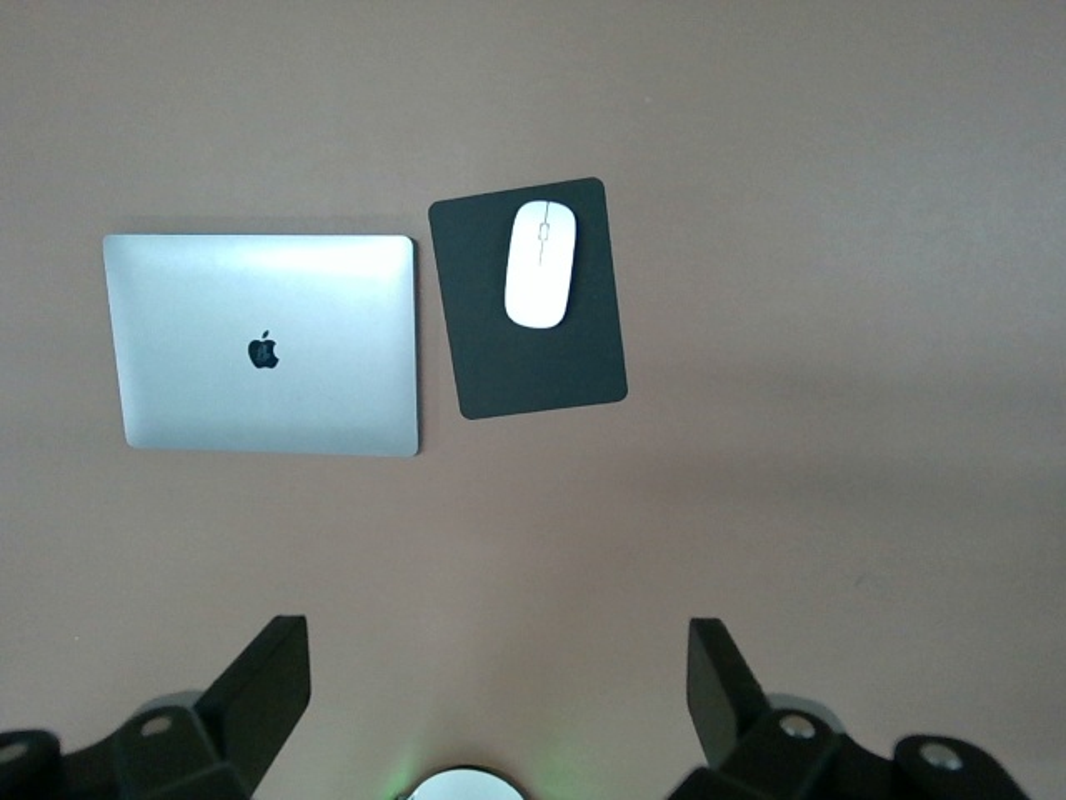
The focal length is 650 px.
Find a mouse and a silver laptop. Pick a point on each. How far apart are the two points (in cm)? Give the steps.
Mouse: at (545, 225), depth ≈ 57.6 cm
Silver laptop: at (260, 342), depth ≈ 62.5 cm
Gap in the image plane ≈ 29.3 cm
Depth gap = 62.5 − 57.6 = 4.9 cm
Distance = √(gap in the image plane² + depth gap²) = √(29.3² + 4.9²) = 29.7 cm
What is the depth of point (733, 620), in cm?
65.9
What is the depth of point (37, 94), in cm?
59.7
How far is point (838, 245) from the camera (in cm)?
58.2
